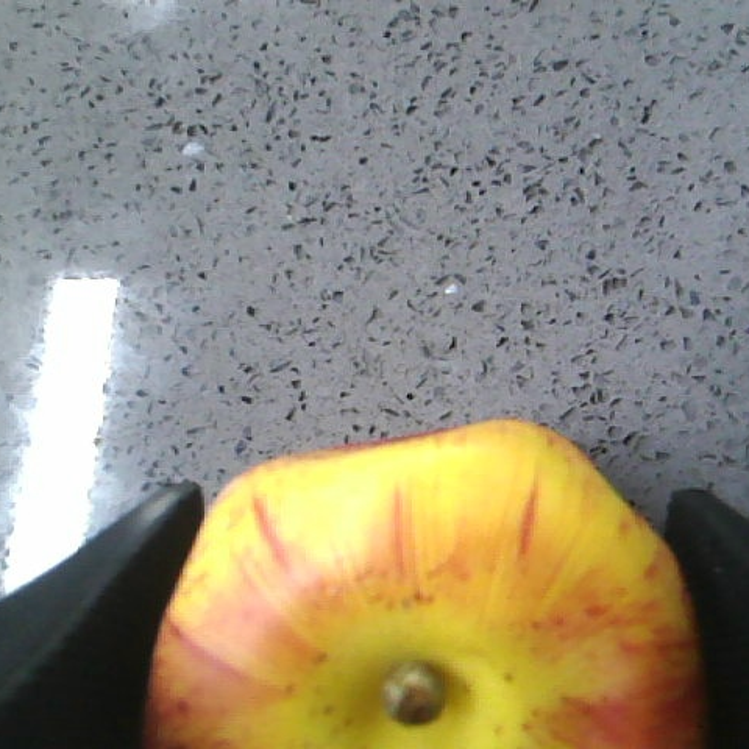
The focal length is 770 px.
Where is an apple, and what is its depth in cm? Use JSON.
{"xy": [457, 589], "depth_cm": 8.2}
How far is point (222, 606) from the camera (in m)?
0.08
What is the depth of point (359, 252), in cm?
15.8
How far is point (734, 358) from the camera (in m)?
0.15
